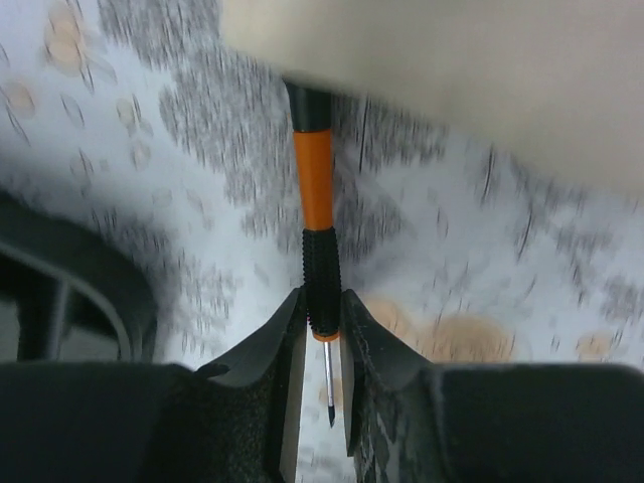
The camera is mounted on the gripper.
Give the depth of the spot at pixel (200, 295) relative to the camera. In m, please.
approx. 0.157 metres
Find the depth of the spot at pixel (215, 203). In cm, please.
approx. 14.0 centimetres
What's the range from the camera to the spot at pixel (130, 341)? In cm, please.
approx. 12.7 centimetres
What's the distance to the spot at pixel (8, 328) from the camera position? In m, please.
approx. 0.140 metres
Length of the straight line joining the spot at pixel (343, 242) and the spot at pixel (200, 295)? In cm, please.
approx. 6.2 centimetres
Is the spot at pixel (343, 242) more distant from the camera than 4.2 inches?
yep
